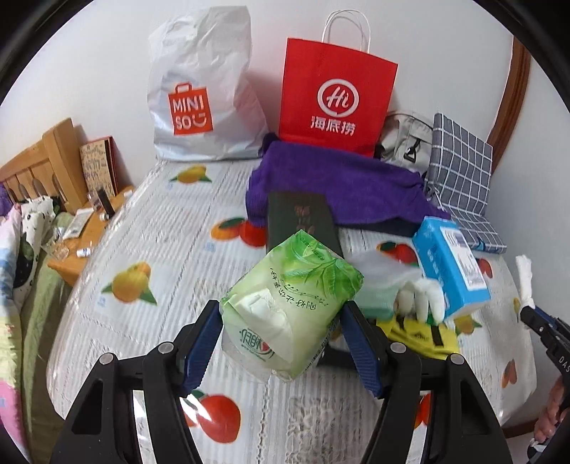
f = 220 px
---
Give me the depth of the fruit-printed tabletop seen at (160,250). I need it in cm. 27.2 centimeters
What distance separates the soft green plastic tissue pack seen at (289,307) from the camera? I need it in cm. 10.4 centimeters
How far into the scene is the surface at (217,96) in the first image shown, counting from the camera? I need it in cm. 29.2 centimeters
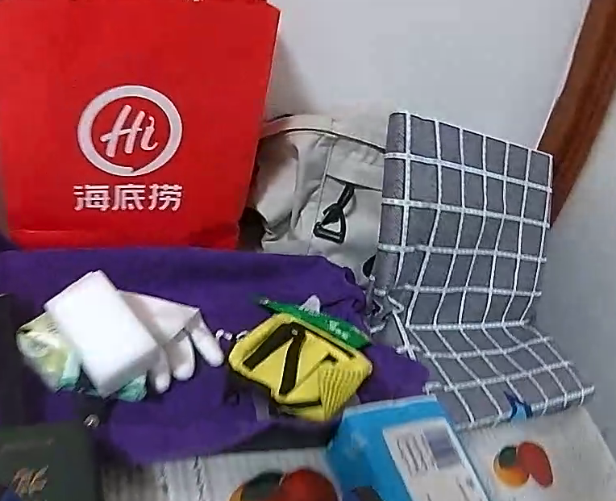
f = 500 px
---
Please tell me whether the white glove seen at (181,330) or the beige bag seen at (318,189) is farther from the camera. the beige bag
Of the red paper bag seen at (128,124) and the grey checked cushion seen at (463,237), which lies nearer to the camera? the red paper bag
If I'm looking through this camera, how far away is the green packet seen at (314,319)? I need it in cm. 41.8 centimeters
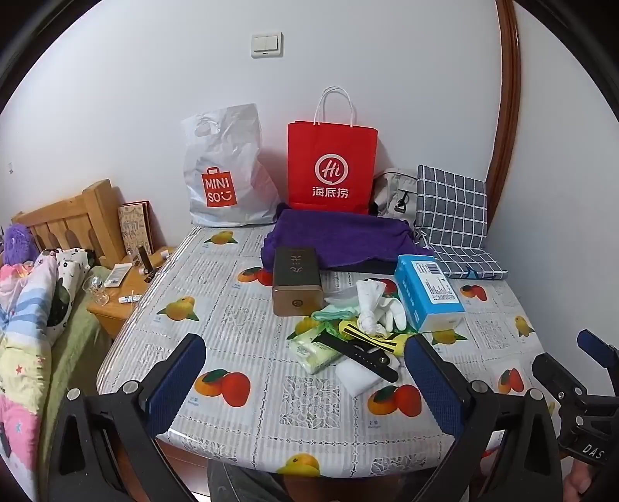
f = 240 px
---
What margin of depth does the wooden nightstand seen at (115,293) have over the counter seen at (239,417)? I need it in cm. 36.5 centimeters
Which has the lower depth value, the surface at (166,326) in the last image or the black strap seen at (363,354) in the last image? the black strap seen at (363,354) in the last image
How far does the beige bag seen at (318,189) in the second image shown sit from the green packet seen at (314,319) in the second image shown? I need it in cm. 15.4 centimeters
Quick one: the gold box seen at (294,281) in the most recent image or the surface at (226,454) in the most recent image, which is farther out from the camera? the gold box seen at (294,281) in the most recent image
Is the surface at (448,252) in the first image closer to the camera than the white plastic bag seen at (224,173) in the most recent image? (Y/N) Y
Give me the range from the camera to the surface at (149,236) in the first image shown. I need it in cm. 28.5 centimeters
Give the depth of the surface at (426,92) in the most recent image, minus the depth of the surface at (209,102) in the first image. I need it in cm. 20.2 centimeters
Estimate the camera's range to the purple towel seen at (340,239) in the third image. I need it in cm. 58.6 centimeters
